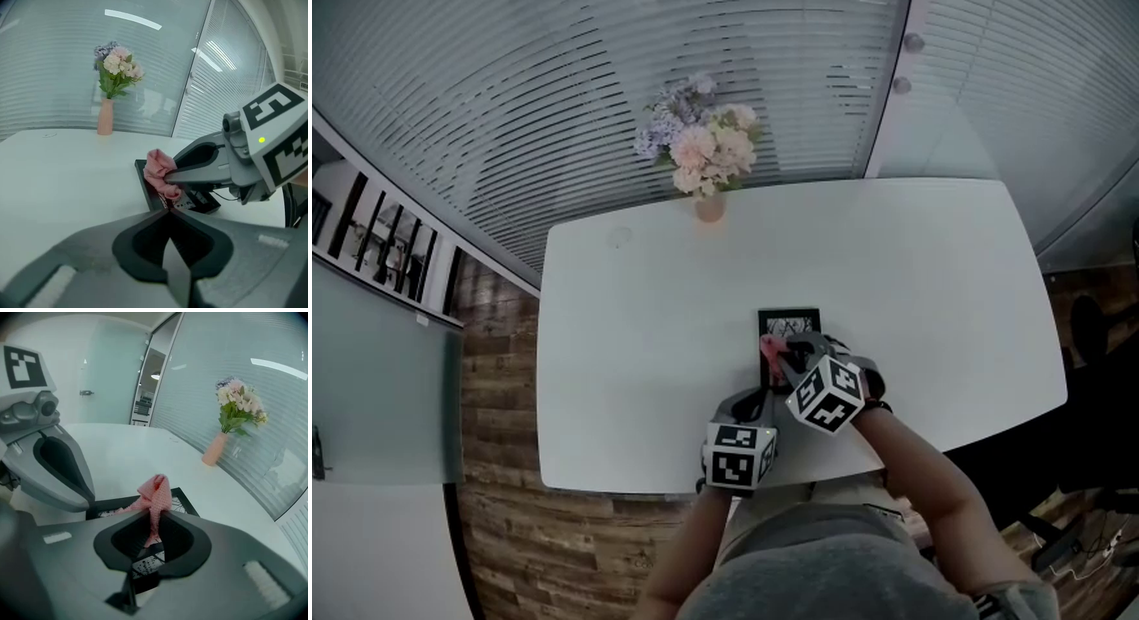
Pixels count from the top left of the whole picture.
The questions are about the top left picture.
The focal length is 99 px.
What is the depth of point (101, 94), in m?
0.327
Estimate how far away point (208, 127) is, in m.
0.685
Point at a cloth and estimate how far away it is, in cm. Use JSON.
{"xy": [160, 170], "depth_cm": 14.8}
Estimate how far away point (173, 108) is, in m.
0.505
